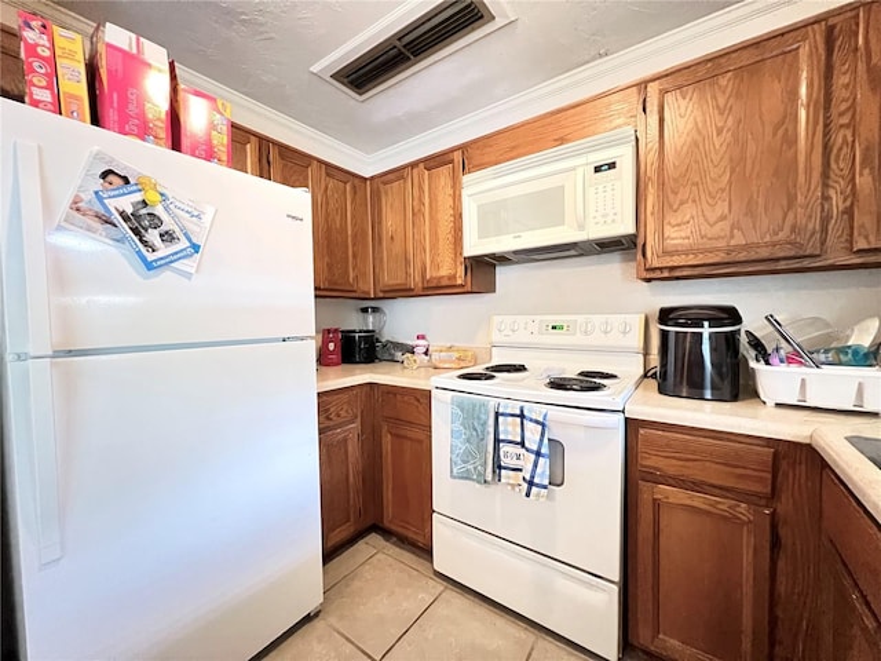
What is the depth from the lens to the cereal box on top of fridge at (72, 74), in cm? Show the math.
Opposite edges: (67, 29), (75, 120)
Actual span parallel to the image plane ≈ 23.9 cm
Span in the image = √((75 − 67)² + (120 − 29)²) = 91 px
Focal length ≈ 350 px
Distance from the camera = focal length × actual span / span in the image = 350 × 23.9 / 91 = 91.9 cm
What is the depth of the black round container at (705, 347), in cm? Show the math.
Opposite edges: (701, 304), (701, 400)
Actual span parallel to the image plane ≈ 32.8 cm
Span in the image = 400 − 304 = 96 px
Distance from the camera = focal length × actual span / span in the image = 350 × 32.8 / 96 = 119.6 cm
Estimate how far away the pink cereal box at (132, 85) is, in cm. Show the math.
Opposite edges: (99, 25), (170, 148)
Actual span parallel to the image plane ≈ 40.6 cm
Span in the image = √((170 − 99)² + (148 − 25)²) = 142 px
Distance from the camera = focal length × actual span / span in the image = 350 × 40.6 / 142 = 100.1 cm
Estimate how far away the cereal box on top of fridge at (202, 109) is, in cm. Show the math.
Opposite edges: (170, 61), (229, 166)
Actual span parallel to the image plane ≈ 39.6 cm
Span in the image = √((229 − 170)² + (166 − 61)²) = 120 px
Distance from the camera = focal length × actual span / span in the image = 350 × 39.6 / 120 = 115.5 cm
